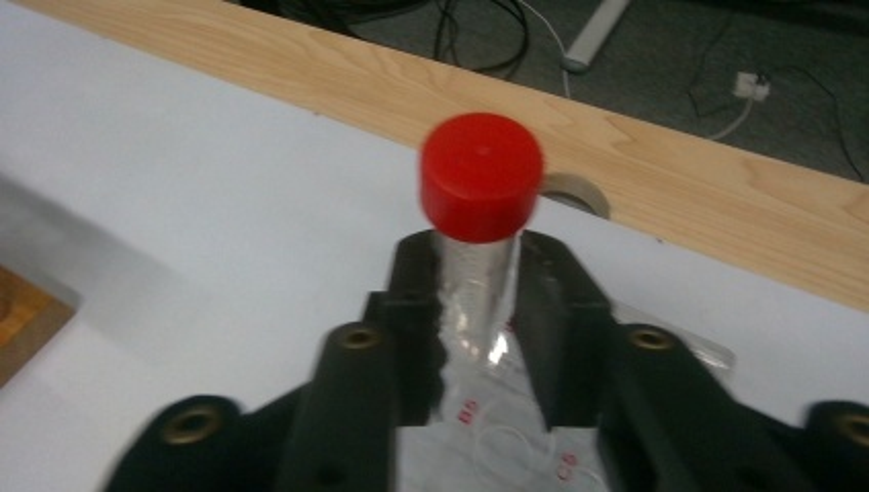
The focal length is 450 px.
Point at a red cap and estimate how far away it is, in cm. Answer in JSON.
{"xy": [480, 167], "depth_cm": 6.0}
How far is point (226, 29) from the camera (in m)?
0.361
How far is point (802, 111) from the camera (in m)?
1.087
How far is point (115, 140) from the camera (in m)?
0.267
